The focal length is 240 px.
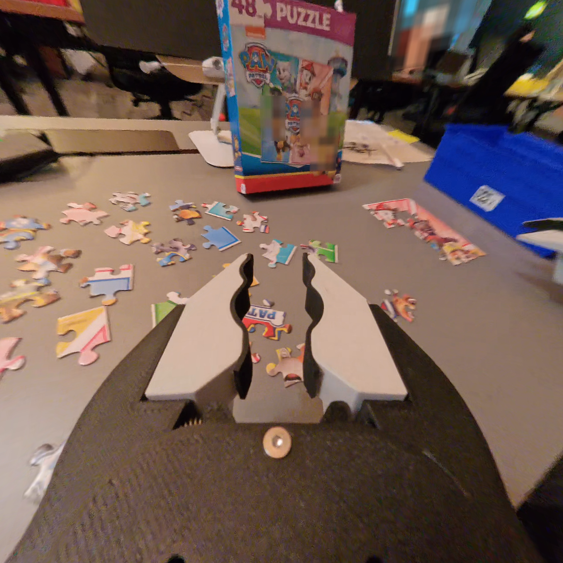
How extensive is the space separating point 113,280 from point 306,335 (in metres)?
0.229

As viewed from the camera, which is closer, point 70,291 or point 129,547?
point 129,547

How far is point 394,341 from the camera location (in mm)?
79

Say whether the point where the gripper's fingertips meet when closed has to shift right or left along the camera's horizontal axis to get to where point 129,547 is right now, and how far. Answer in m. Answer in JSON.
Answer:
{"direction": "left", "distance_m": 0.024}

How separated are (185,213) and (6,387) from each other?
237 millimetres

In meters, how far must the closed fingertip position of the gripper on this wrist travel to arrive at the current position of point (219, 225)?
0.193

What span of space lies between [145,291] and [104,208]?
156 mm

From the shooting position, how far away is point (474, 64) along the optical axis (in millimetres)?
2725

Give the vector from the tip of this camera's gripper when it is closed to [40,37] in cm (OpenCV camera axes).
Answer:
(-108.2, -108.4, 91.0)

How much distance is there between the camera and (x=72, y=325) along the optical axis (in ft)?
0.646

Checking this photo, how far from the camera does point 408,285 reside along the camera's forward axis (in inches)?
11.65

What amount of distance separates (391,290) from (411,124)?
3.933 metres

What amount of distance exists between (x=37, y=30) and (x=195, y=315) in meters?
1.804

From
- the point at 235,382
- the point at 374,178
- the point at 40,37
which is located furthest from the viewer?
the point at 40,37

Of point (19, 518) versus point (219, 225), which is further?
point (219, 225)

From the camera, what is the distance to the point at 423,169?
1.871 feet

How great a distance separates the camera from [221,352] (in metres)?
0.075

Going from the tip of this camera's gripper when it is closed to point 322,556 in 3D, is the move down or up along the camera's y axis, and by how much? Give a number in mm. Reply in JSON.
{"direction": "down", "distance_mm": 57}

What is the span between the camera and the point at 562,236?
0.261 meters

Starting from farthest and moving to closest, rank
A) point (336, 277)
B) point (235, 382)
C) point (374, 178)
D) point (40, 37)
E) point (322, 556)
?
point (40, 37)
point (374, 178)
point (336, 277)
point (235, 382)
point (322, 556)

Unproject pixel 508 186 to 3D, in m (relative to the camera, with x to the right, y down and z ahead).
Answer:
(0.380, -0.160, 0.396)

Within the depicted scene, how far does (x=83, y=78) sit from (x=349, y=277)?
4.314 m

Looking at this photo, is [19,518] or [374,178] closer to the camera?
[19,518]

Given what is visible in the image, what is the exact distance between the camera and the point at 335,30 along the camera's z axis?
31.2 cm

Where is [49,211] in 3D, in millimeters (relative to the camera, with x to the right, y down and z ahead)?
(-278, -84, 283)

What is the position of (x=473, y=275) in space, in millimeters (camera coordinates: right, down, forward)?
(266, -8, 327)

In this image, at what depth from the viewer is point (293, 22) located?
288 mm
